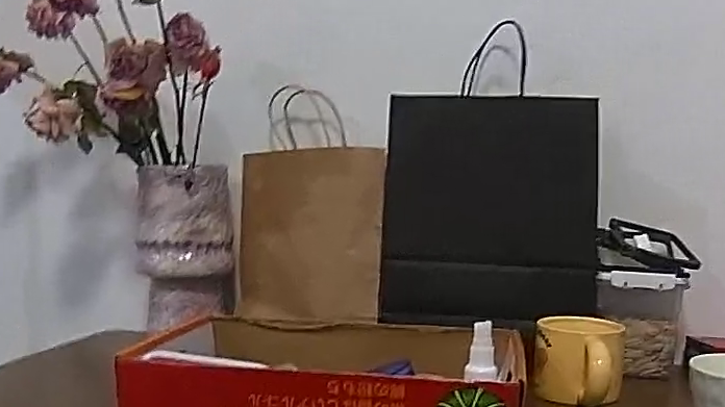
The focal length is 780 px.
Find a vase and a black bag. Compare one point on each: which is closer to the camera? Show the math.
Vase: pixel (185, 222), depth ≈ 98.4 cm
Black bag: pixel (492, 184), depth ≈ 87.6 cm
Depths: 87.6 < 98.4
Answer: black bag
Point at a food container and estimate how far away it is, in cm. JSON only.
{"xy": [648, 269], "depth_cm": 84.1}
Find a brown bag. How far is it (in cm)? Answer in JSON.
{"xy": [307, 199], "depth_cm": 99.7}
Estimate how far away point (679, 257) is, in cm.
85.8
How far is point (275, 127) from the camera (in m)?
1.05
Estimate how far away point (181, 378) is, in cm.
60.8
